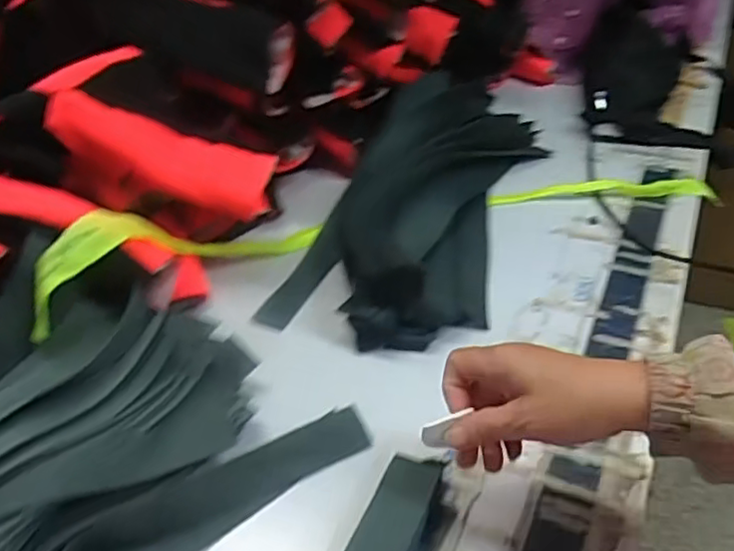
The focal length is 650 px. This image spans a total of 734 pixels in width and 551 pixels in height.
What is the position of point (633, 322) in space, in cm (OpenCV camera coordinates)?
(25.7, 4.6, 62.3)

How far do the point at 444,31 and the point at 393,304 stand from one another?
0.45 meters

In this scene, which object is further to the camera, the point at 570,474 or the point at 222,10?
the point at 222,10

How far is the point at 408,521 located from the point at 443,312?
0.734ft

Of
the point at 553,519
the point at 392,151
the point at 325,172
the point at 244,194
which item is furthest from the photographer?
the point at 325,172

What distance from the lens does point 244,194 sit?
656 millimetres

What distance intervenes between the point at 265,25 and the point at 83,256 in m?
0.31

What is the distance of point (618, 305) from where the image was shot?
2.099ft

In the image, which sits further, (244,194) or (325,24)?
(325,24)

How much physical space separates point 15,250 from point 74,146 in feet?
0.41

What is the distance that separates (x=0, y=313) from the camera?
22.45 inches

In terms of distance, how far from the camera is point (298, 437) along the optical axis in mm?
535

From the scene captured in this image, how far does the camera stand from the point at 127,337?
0.58 m

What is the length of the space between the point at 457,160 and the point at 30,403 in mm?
526

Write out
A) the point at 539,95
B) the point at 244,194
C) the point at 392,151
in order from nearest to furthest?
the point at 244,194 < the point at 392,151 < the point at 539,95

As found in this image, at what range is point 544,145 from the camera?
854mm

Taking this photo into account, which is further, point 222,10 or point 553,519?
point 222,10

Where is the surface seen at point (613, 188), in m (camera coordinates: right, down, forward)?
(0.291, -0.103, 0.760)

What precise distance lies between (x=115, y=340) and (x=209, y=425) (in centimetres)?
12.5

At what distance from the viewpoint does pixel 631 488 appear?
1.624ft

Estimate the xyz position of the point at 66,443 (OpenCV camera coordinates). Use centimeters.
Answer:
(-22.8, 12.8, 49.0)

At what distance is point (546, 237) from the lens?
0.73m

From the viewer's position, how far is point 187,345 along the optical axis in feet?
1.90
